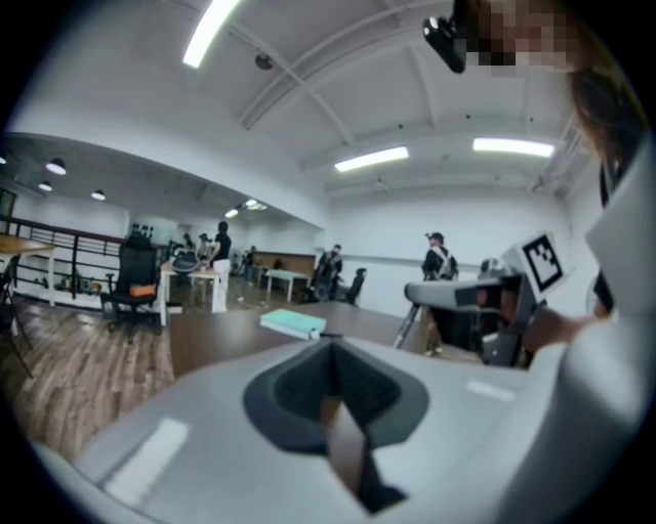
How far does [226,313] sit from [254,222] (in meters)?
6.54

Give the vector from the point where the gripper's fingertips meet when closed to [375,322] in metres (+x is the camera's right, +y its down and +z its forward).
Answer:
(0.271, 0.312, 0.756)

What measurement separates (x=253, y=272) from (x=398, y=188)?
5668 millimetres

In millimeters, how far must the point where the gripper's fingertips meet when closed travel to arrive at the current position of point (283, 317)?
610

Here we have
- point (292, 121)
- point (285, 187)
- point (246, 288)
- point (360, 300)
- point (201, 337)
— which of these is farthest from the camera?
point (246, 288)

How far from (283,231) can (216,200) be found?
10.348ft

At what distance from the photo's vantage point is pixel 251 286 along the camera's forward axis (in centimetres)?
503.3

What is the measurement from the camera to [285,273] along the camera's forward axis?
4.13m

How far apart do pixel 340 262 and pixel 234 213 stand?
4.64m

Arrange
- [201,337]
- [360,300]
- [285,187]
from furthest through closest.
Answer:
[360,300] > [285,187] > [201,337]

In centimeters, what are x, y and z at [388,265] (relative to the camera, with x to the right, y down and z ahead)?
(135.0, 8.4, 333.4)

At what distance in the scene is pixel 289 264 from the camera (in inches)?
202.19

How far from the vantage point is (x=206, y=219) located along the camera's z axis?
16.388 feet

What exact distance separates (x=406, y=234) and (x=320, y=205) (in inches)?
89.90

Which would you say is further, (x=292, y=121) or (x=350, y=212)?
(x=350, y=212)

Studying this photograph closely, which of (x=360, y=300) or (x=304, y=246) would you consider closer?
(x=360, y=300)

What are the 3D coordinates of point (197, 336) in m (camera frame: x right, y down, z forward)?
(-0.438, 0.249, 0.392)

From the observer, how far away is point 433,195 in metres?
2.84

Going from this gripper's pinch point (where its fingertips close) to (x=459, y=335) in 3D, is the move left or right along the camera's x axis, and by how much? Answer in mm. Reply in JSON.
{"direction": "right", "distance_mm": 155}

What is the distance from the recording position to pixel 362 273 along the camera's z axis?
2.58 meters

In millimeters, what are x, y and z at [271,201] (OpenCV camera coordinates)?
(-1145, -1211, 2845)

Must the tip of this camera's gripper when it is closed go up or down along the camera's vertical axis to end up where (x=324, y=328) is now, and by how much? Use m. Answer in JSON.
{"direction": "down", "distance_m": 0.253}

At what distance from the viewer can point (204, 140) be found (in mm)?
1655

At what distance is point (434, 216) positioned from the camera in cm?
282.3

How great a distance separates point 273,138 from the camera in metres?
2.53

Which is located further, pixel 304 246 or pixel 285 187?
pixel 304 246

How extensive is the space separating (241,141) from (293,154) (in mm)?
1185
